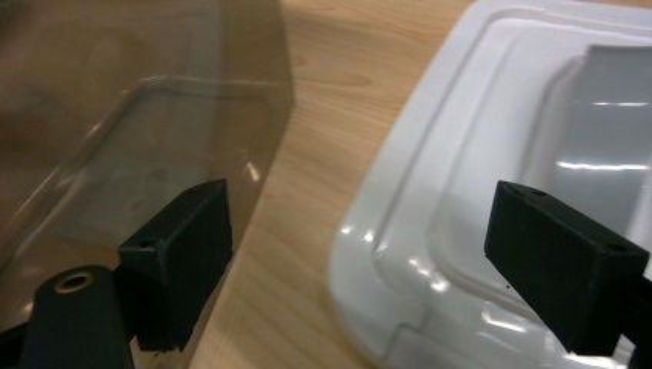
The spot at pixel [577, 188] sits 13.1 centimetres from the camera.
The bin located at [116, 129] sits 20.8 centimetres from the camera.
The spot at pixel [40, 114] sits 22.3 centimetres from the camera.
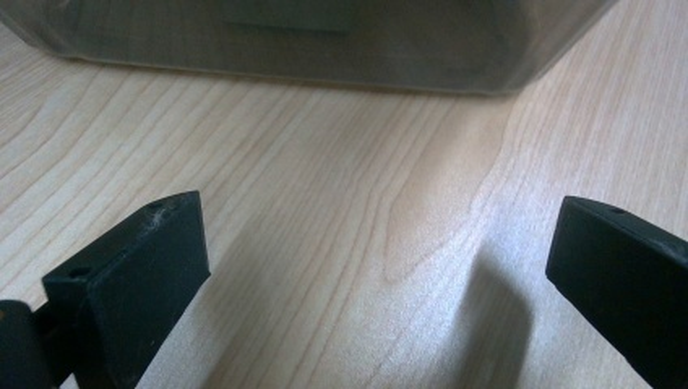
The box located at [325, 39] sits 11.6 centimetres from the camera.
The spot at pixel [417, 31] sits 11.0 centimetres from the camera.
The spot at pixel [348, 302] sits 10.0 centimetres from the camera.
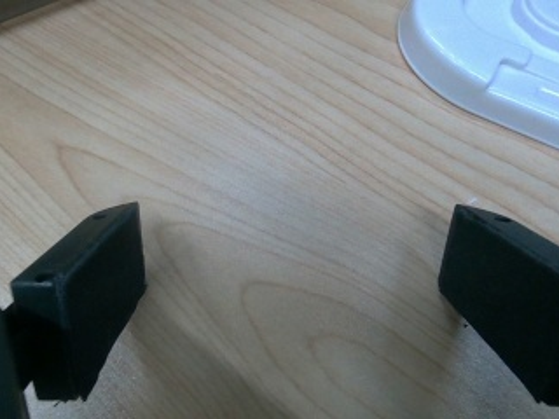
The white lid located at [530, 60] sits 13.1 centimetres from the camera.
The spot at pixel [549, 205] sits 11.7 centimetres from the camera.
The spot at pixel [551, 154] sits 12.6 centimetres from the camera.
